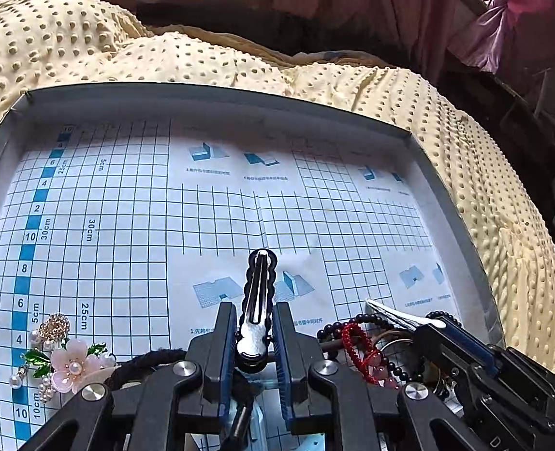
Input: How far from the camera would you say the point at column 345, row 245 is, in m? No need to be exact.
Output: 0.20
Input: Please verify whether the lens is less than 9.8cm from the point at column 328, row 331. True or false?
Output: false
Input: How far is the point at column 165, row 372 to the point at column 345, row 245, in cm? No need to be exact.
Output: 16
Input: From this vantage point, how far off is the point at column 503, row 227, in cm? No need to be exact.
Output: 32
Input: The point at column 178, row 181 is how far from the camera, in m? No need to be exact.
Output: 0.18
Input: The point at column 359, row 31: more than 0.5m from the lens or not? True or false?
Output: true
